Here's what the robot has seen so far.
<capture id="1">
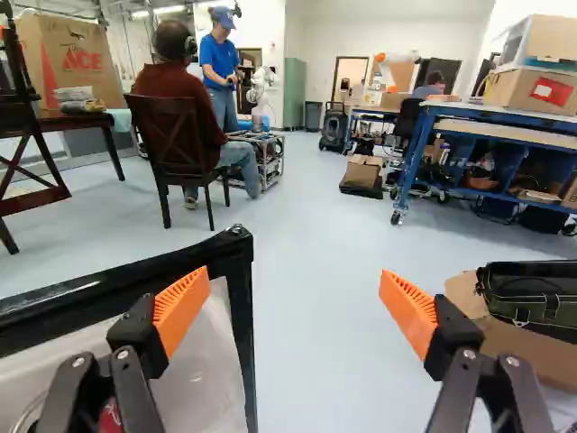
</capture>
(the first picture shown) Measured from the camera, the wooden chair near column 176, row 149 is 4 feet away.
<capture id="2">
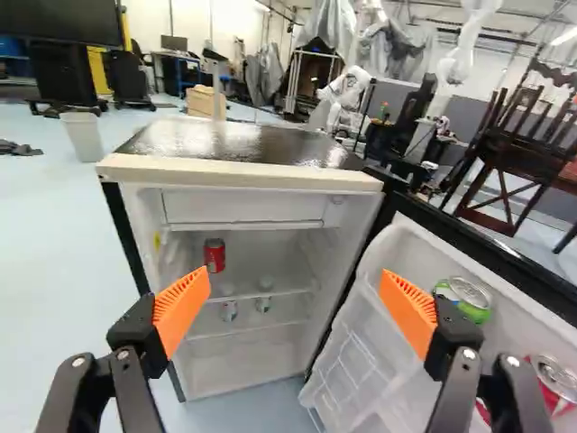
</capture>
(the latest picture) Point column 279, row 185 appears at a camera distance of 1 foot.
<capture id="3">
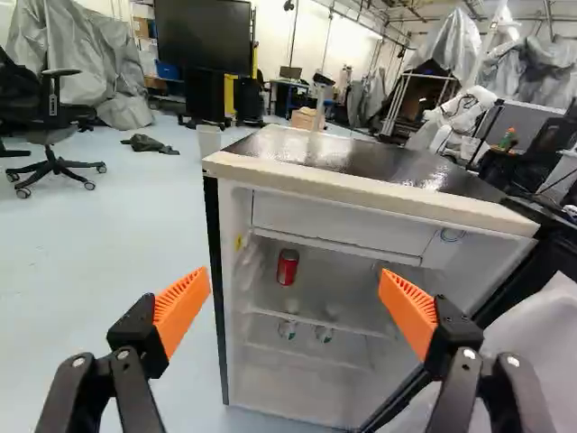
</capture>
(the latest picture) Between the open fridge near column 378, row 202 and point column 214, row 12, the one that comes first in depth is the open fridge near column 378, row 202.
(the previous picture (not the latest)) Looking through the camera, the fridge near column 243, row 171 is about 1 foot away.
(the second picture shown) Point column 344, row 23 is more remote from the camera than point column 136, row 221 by 12 feet.
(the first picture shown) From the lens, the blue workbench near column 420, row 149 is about 6 feet away.
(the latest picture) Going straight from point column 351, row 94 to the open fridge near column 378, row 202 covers 24 feet.
